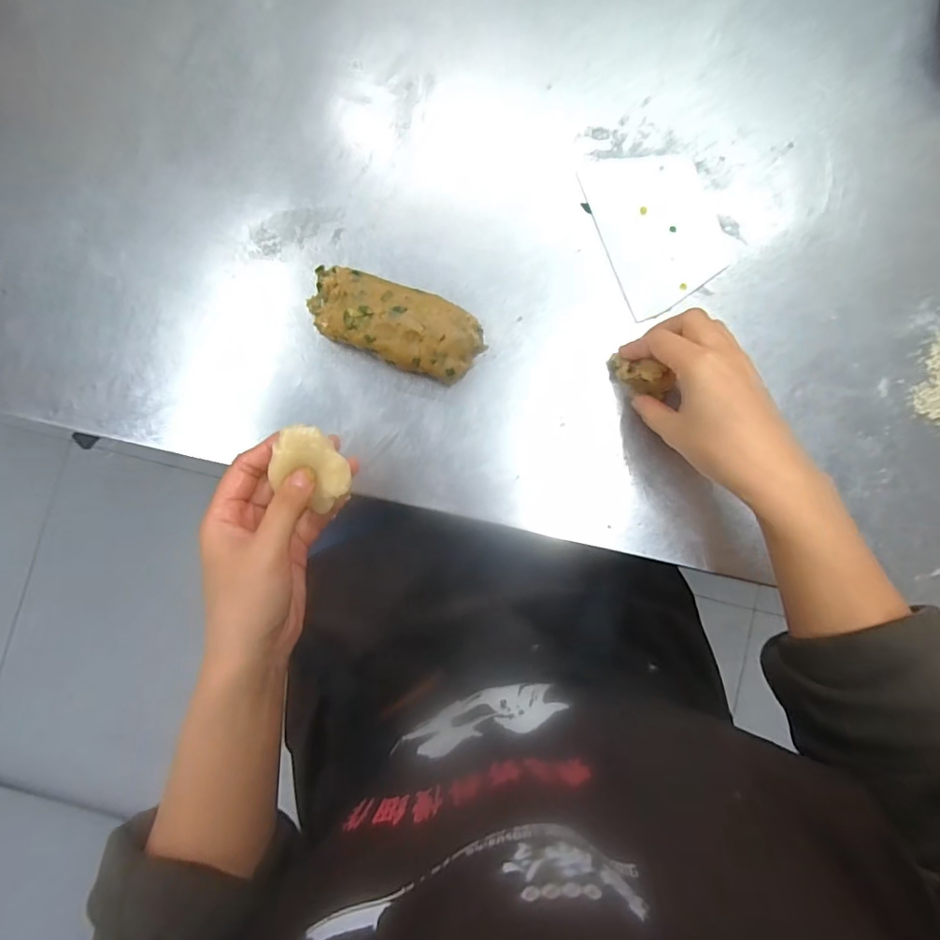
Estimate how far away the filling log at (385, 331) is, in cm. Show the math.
Edge pixels: (310, 298), (482, 353)
Real size ≈ 13.0 cm
Size in pixels = sqrt((482 - 310)^2 + (353 - 298)^2) = 181 px
Focal length ≈ 520 px
Distance from the camera = focal length * real size / size in pixels = 520 * 13.0 / 181 = 37.3 cm
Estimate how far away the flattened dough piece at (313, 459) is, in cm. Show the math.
Edge pixels: (272, 447), (351, 488)
Real size ≈ 5.5 cm
Size in pixels = sqrt((351 - 272)^2 + (488 - 447)^2) = 89 px
Distance from the camera = focal length * real size / size in pixels = 520 * 5.5 / 89 = 32.1 cm
